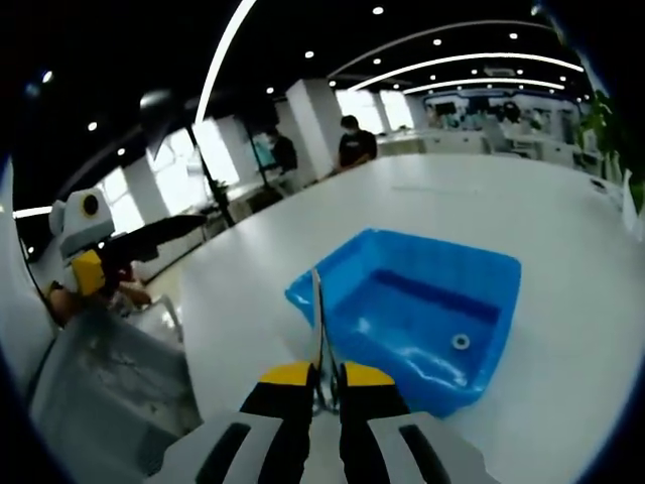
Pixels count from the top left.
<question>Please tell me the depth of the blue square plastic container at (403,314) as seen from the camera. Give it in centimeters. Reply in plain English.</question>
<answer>Seen from the camera, the blue square plastic container at (403,314) lies at a depth of 18.5 cm.</answer>
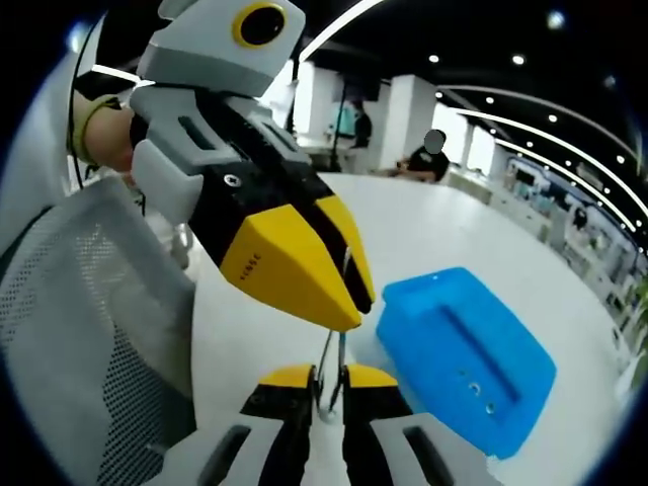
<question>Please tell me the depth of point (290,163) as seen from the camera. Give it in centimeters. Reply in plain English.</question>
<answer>Seen from the camera, point (290,163) lies at a depth of 8.7 cm.</answer>
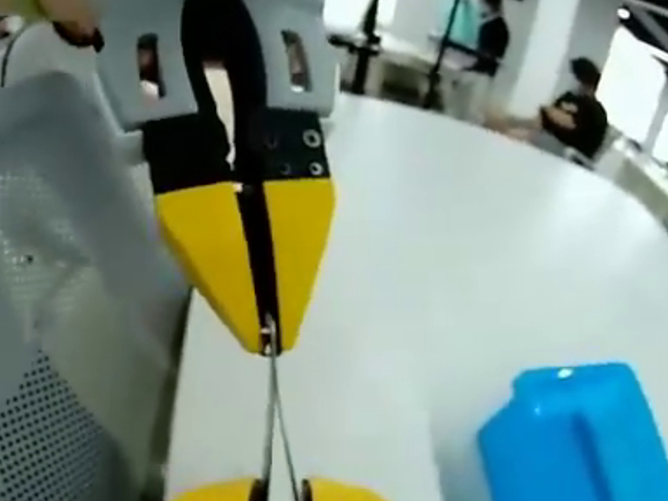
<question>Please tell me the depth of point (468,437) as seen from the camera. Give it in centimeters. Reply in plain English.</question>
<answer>Seen from the camera, point (468,437) lies at a depth of 18.2 cm.</answer>
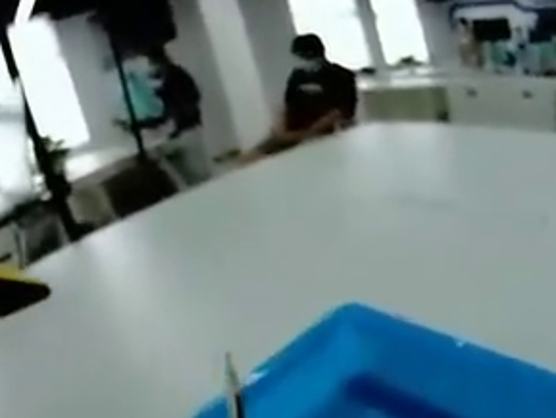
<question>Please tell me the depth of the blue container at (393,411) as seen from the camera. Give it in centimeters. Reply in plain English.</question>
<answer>Seen from the camera, the blue container at (393,411) lies at a depth of 21.2 cm.</answer>
